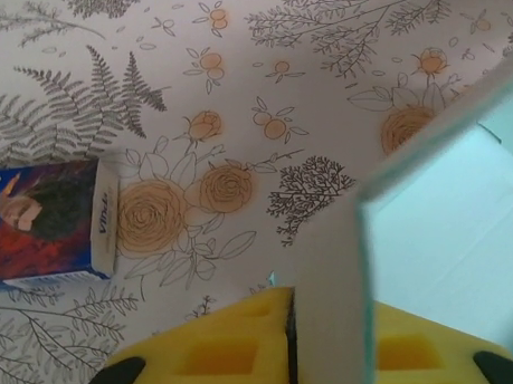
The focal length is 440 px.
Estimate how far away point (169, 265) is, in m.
0.207
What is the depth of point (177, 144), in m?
0.236
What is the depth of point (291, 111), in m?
0.247
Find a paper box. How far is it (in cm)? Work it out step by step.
Position in the image: (22, 227)
Edge pixels: (21, 167), (34, 285)
Apparent size = sqrt((34 - 21)**2 + (285 - 167)**2) = 119 px
Real size ~ 5.3 cm
Distance = focal length * real size / apparent size = 440 * 5.3 / 119 = 19.6 cm
